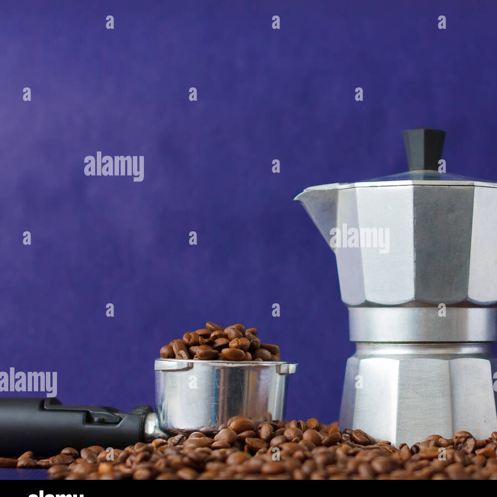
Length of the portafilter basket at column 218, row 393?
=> ~0.066 m
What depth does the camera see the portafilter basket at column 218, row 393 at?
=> ~0.558 m
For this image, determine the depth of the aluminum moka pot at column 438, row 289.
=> ~0.575 m
